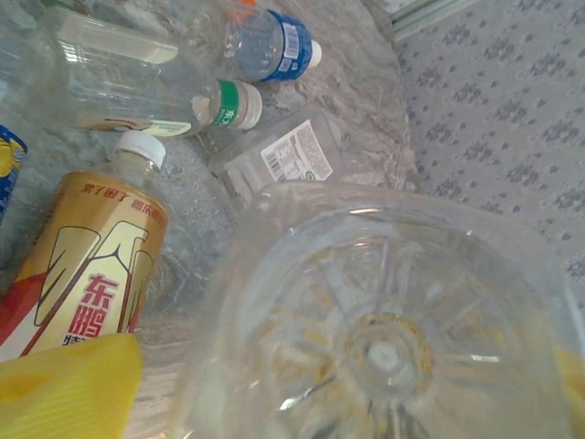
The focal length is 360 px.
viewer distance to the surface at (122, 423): 8.5cm.
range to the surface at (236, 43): 30.2cm.
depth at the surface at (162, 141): 29.0cm.
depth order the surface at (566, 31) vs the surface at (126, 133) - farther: The surface at (566, 31).
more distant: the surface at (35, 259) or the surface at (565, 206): The surface at (565, 206).
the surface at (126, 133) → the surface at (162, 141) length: 5.8cm.
